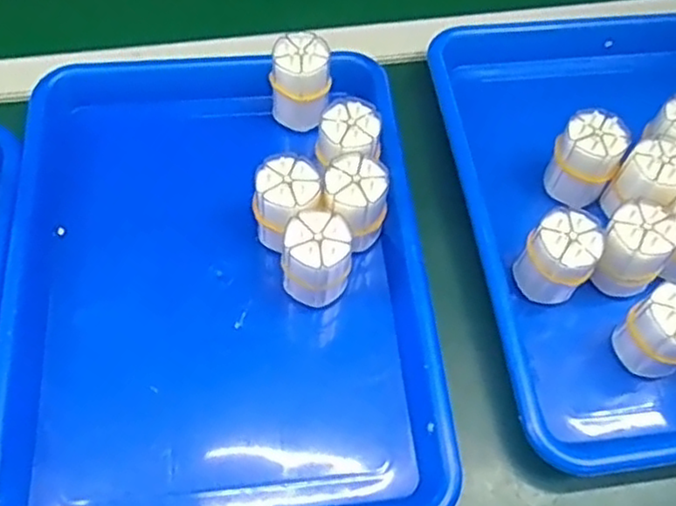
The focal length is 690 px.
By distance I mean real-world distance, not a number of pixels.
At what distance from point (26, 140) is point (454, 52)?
310 mm

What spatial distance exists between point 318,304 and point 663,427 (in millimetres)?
215

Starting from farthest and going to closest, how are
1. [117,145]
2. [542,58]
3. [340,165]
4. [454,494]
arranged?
[542,58]
[117,145]
[340,165]
[454,494]

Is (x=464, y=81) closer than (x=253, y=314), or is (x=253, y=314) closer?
(x=253, y=314)

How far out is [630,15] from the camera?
1.798 feet

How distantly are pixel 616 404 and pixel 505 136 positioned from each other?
0.699ft

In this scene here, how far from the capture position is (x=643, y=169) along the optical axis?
1.399 feet

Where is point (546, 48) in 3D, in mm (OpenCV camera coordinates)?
(163, -160, 539)

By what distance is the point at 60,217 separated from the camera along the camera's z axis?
0.453 m

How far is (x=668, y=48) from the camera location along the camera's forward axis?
551 millimetres

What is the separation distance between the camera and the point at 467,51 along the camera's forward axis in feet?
1.713

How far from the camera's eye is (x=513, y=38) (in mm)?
532

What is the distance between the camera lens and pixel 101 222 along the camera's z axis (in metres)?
0.465

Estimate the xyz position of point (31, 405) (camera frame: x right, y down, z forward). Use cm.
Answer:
(-17.0, 8.5, 38.4)

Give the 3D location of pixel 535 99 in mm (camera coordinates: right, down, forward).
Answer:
(157, -122, 549)

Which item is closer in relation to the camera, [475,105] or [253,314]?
[253,314]

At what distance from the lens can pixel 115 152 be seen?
1.591 feet

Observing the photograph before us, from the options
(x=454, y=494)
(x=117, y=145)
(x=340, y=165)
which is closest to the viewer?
(x=454, y=494)

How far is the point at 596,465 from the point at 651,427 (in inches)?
2.31

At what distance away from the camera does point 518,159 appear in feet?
1.665

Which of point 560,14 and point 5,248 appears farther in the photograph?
point 560,14

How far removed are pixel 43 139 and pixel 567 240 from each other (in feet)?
1.125

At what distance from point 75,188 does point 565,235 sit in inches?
12.42
